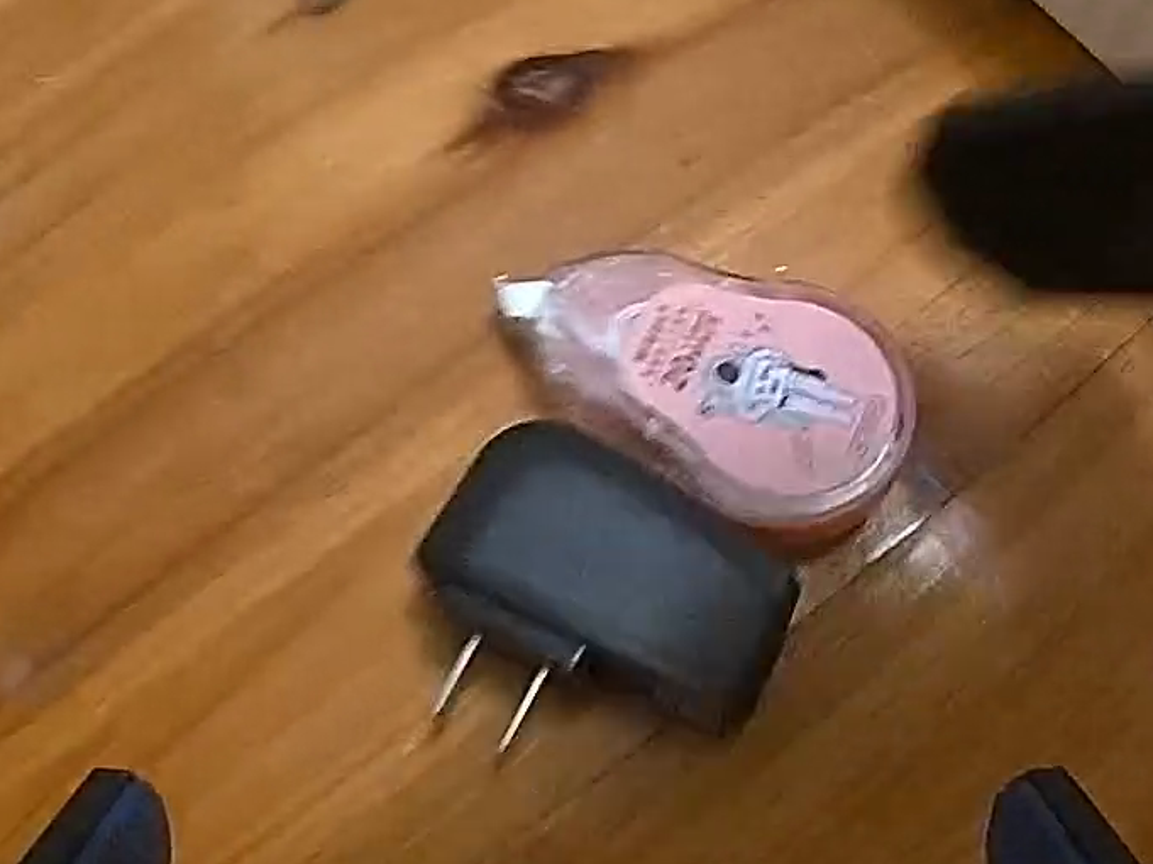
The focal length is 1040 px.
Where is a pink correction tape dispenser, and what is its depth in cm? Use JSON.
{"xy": [735, 392], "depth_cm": 17.6}
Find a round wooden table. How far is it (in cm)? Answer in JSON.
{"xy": [159, 305], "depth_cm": 21.3}
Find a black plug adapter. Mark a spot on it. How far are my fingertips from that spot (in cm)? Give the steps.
Where the fingertips would meet: pixel (566, 762), depth ~ 13.1 cm
Black plug adapter: pixel (608, 600), depth ~ 15.9 cm
Forward = object depth - fingertip depth = 15.9 - 13.1 = 2.8 cm
Right of the fingertips ~ 0.6 cm
Down from the fingertips ~ -1.8 cm
Distance = sqrt(forward**2 + right**2 + down**2) = sqrt(2.8**2 + 0.6**2 + (-1.8)**2) = 3.4 cm
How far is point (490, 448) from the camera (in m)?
0.171
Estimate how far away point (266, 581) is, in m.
0.189
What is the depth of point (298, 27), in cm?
23.9
